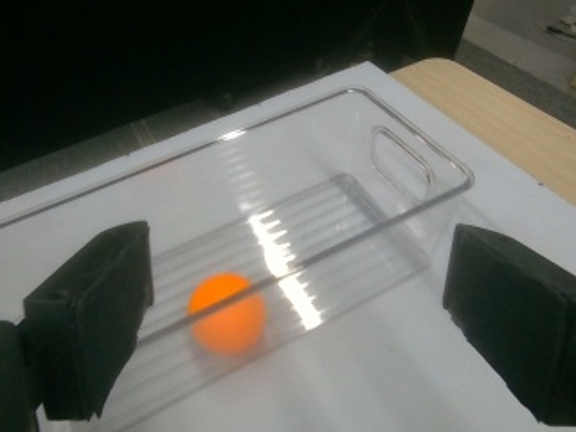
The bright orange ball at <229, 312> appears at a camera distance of 0.156m.
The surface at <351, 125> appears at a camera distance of 0.256m.
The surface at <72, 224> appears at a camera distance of 0.205m.
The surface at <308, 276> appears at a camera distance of 0.170m.
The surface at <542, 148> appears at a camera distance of 0.335m.
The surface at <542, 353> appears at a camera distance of 0.072m.
